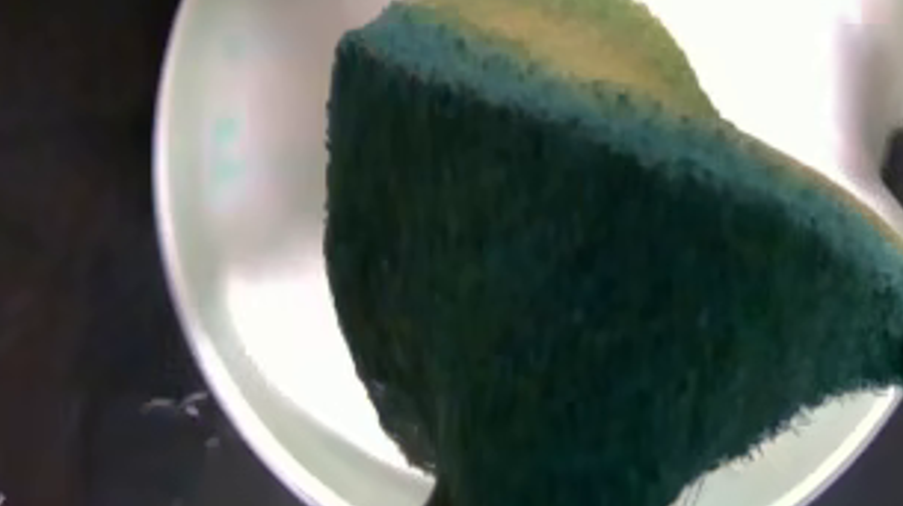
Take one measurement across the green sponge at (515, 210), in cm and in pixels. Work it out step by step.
Actual size ≈ 4.9 cm
Edges: (377, 20), (706, 473)
Size in the image = sqrt((706 - 377)^2 + (473 - 20)^2) = 560 px
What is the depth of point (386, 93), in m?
0.084
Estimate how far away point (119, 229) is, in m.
0.197
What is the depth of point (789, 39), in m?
0.236
